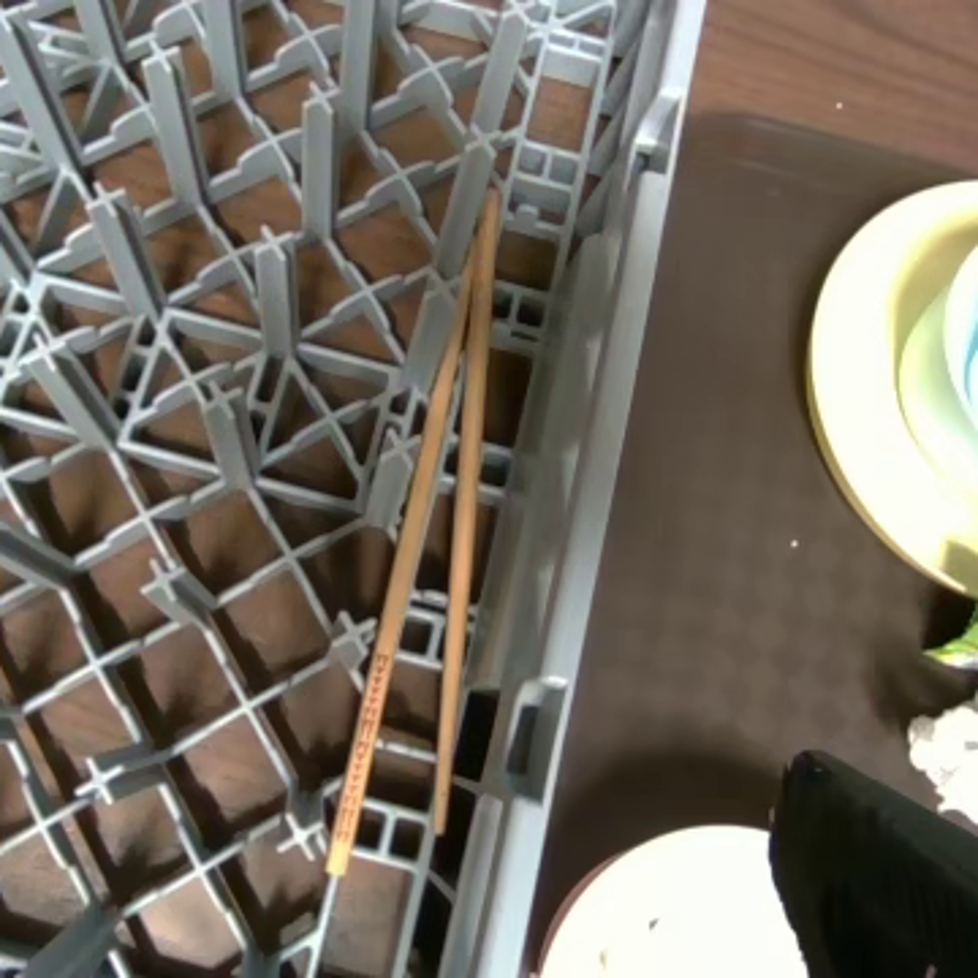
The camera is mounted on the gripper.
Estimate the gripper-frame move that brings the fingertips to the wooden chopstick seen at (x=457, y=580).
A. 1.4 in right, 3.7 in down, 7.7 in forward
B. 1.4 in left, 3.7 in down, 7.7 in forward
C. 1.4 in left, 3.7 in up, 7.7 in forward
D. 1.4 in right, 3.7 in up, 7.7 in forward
A
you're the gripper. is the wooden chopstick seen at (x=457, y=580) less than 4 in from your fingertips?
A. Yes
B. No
B
